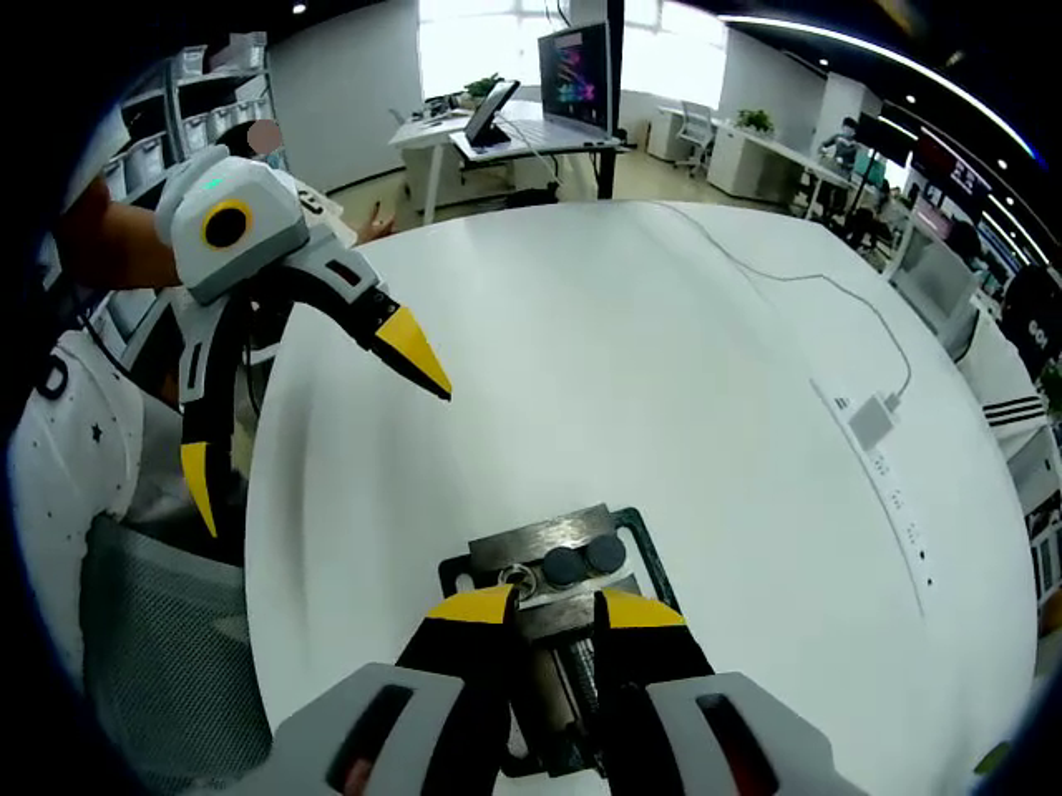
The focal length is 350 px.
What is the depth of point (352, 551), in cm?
21.1
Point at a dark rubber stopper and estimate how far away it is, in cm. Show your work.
Position in the image: (561, 564)
Endpoints: (544, 575), (582, 557)
Apparent span = √((582 - 544)² + (575 - 557)²) = 42 px
True span ≈ 1.9 cm
Distance from the camera = focal length · true span / apparent span = 350 · 1.9 / 42 = 15.8 cm
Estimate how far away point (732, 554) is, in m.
0.21
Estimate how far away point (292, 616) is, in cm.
17.7
